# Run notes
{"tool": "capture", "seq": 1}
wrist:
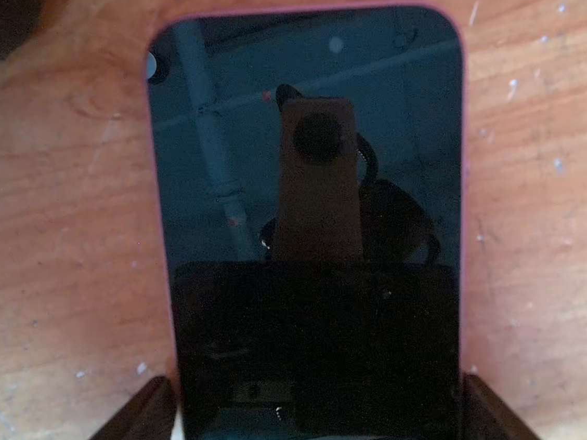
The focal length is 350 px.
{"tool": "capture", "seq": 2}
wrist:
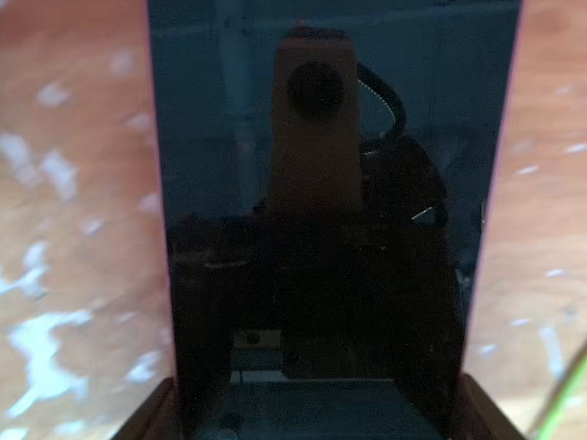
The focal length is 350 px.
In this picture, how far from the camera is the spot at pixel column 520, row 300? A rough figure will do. Roughly 92 mm.
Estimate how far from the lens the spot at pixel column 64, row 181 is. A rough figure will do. Roughly 81 mm.
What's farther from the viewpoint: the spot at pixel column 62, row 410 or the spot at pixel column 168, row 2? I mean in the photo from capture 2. The spot at pixel column 62, row 410.
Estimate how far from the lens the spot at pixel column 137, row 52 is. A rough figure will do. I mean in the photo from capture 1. Roughly 80 mm.
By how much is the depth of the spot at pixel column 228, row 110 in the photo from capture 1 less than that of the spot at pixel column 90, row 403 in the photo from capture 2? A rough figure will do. 23 mm.
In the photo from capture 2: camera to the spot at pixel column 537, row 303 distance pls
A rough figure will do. Roughly 92 mm.
